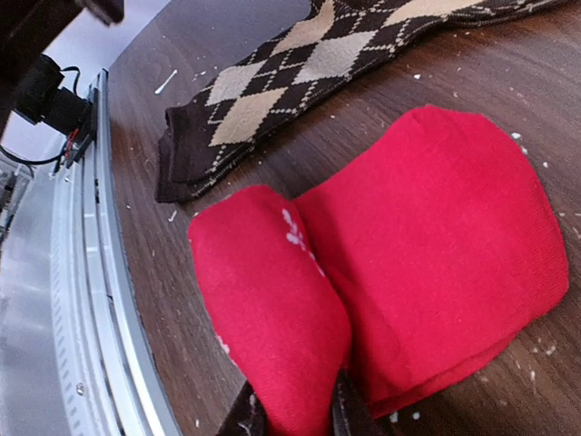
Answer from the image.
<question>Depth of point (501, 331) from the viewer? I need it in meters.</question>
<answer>It's roughly 0.069 m from the lens.</answer>
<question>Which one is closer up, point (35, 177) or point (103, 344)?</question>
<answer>I'd say point (103, 344).</answer>
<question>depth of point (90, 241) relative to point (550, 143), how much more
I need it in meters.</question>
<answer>Just about 0.145 m.</answer>
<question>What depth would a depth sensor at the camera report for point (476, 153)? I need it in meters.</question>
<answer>Point (476, 153) sits about 0.086 m away.</answer>
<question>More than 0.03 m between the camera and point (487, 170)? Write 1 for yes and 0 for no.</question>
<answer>1</answer>
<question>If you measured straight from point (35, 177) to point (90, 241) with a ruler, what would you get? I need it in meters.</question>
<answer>I get 0.485 m.</answer>
